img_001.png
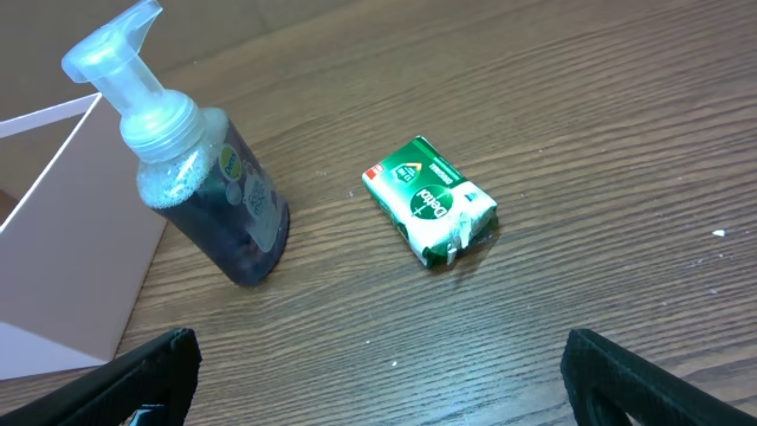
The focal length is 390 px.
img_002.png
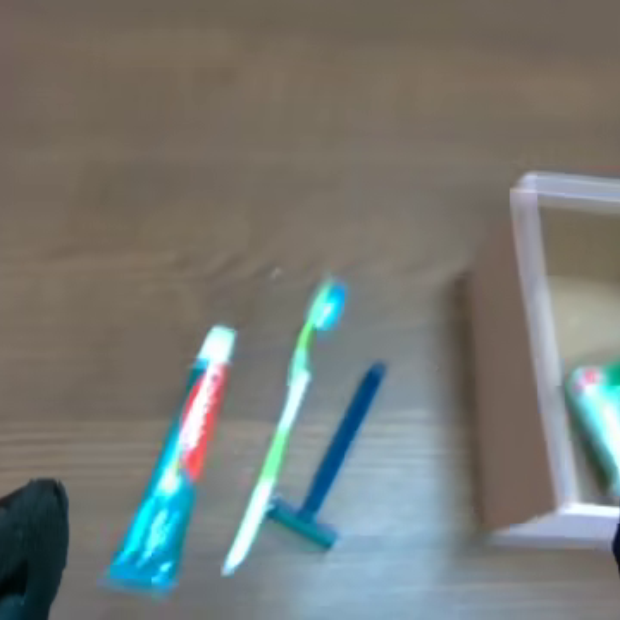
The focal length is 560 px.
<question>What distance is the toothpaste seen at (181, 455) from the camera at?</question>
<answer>0.312 meters</answer>
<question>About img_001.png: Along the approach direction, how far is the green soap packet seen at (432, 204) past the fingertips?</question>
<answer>0.151 meters</answer>
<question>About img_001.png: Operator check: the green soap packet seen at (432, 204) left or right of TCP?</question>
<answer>right</answer>
